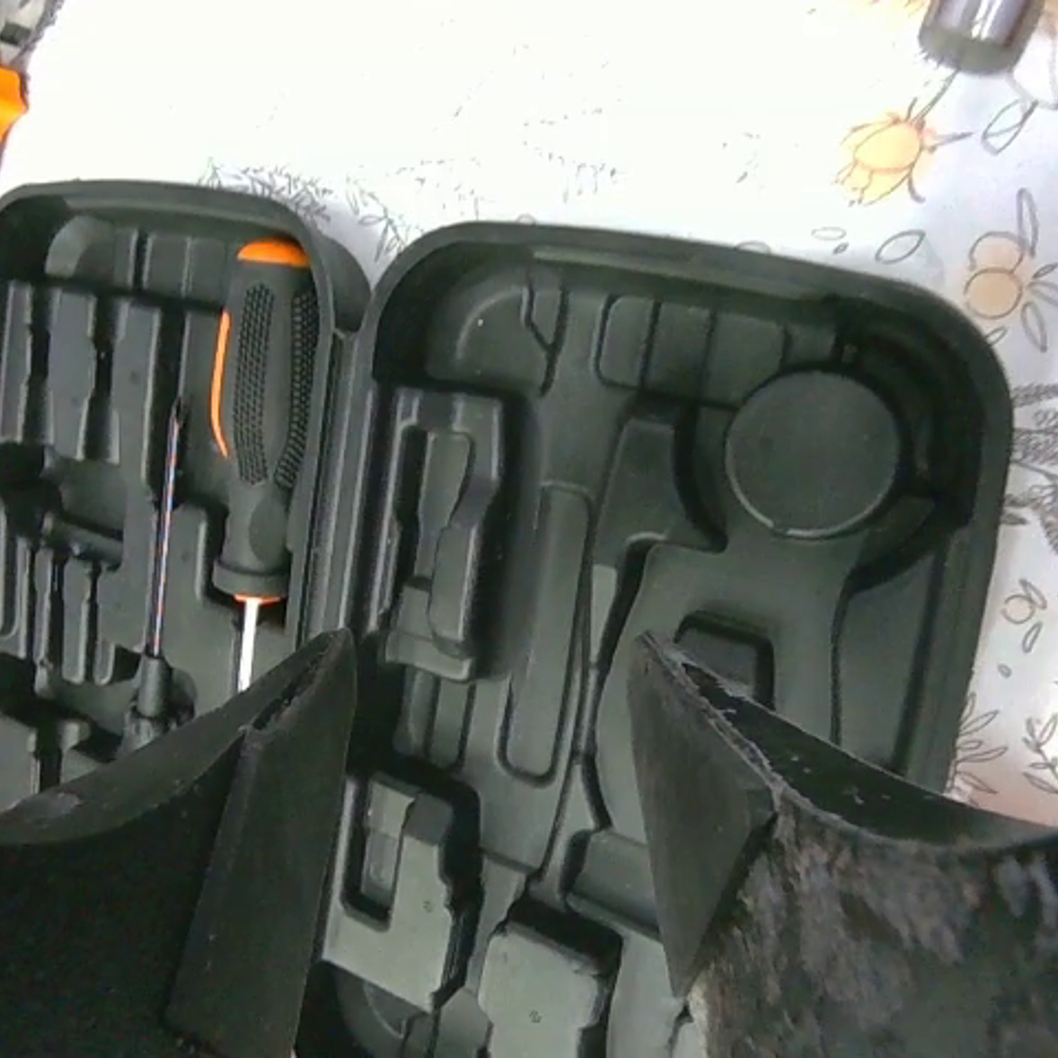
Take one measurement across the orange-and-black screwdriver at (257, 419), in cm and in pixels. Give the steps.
Physical size ≈ 9.6 cm
Opposite edges: (237, 597), (279, 240)
Apparent size = √((279 - 237)² + (597 - 240)²) = 359 px
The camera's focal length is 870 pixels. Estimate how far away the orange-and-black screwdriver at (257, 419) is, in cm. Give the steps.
Depth = focal length · physical size / apparent size = 870 · 9.6 / 359 = 23.3 cm
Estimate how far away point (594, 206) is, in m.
0.214
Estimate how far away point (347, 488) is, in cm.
21.8
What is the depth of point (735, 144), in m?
0.197
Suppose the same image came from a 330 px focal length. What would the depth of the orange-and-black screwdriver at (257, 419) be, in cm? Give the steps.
Depth = focal length · physical size / apparent size = 330 · 9.6 / 359 = 8.8 cm
